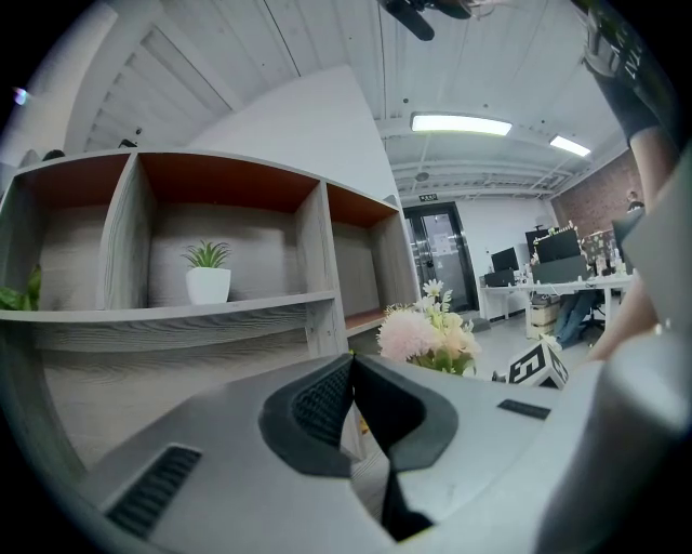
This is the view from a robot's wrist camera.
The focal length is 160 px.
**How far is the potted plant located at (208, 274) from the surface at (456, 177)? Not visible? Then just say "n/a".**
370 cm.

**In this photo, does the surface at (282, 348) lie less than 39 cm from the point the shot was taken from? Write 1 for yes and 0 for no.**
1

**Identify the one closer to the camera: the surface at (412, 186) or the surface at (251, 370).**
The surface at (251, 370).

